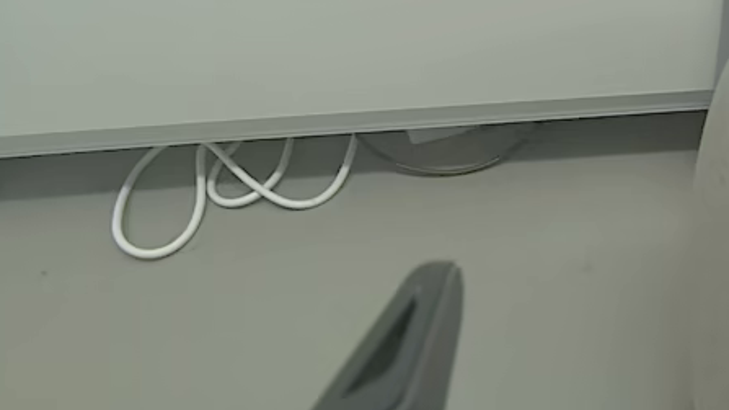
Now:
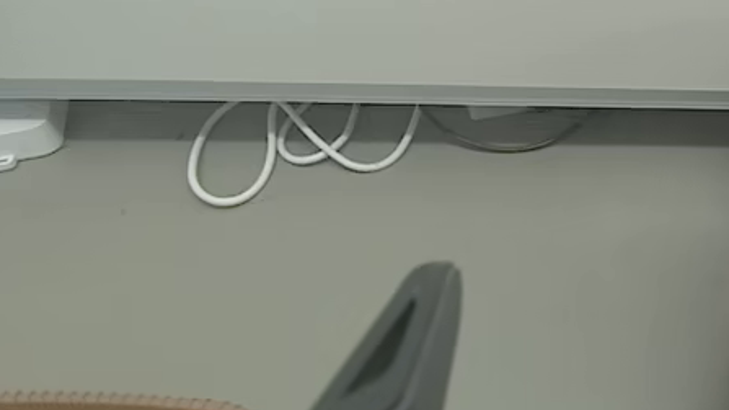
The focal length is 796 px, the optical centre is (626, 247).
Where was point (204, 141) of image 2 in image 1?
[130, 191]
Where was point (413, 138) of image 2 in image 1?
[350, 169]
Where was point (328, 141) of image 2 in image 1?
[261, 180]
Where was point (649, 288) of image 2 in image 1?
[608, 304]
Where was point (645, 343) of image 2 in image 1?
[606, 364]
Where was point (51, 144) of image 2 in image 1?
out of view
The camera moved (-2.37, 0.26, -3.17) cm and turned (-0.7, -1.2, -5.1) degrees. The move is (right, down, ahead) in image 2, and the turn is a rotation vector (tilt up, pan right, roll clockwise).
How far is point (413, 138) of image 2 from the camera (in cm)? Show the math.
Match in image 1: (350, 169)
Lens distortion: small
Without the rotation = (350, 169) rotated by (0.7, 1.2, 5.1) degrees = (377, 136)
Parallax in x = 377 - 413 = -36 px
Pixels from centre = 377 - 626 = -249 px
Depth = (focal length × move right - pixels from centre × move ahead) / parallax = (796 × (-2.37) - (-249) × (-3.17)) / (-36) = (-1886.52 - 789.33) / (-36) = -2675.85 / (-36) = 74.3 cm
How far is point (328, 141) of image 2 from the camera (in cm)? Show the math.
Match in image 1: (261, 180)
Lens distortion: small
Without the rotation = (261, 180) rotated by (0.7, 1.2, 5.1) degrees = (288, 140)
Parallax in x = 288 - 328 = -40 px
Pixels from centre = 288 - 626 = -338 px
Depth = (focal length × move right - pixels from centre × move ahead) / parallax = (796 × (-2.37) - (-338) × (-3.17)) / (-40) = (-1886.52 - 1071.46) / (-40) = -2957.98 / (-40) = 73.9 cm
